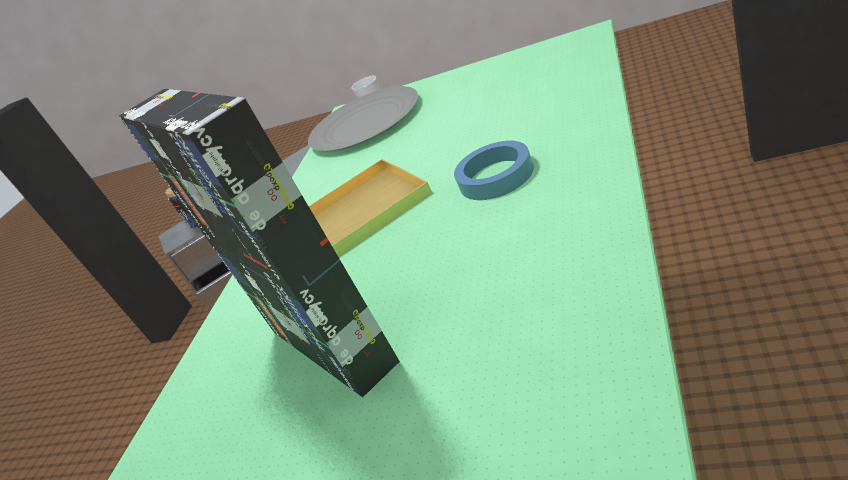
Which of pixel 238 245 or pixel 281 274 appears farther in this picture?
pixel 238 245

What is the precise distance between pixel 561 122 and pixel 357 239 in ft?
1.094

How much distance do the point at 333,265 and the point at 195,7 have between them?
3.766 metres

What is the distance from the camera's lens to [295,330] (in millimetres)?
651

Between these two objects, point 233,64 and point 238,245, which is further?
point 233,64

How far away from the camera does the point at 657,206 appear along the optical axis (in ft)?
6.733

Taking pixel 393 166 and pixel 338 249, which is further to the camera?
pixel 393 166

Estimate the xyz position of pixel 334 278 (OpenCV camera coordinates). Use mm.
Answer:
(-80, 34, 568)

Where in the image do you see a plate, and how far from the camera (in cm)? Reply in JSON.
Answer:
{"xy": [363, 118], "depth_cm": 121.3}

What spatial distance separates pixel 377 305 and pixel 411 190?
0.773ft

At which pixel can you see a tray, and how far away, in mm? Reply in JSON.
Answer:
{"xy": [367, 204], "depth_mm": 929}

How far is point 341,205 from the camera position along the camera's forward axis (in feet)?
3.147

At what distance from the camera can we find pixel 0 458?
2.359 meters

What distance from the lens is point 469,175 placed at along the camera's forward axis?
872mm

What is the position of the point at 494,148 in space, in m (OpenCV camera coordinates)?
(0.096, -0.125, 0.873)

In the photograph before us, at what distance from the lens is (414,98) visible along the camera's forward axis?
116.2 centimetres

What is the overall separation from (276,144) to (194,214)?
11.169 feet

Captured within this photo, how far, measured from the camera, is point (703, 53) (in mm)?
2748

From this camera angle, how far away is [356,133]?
1.165 m
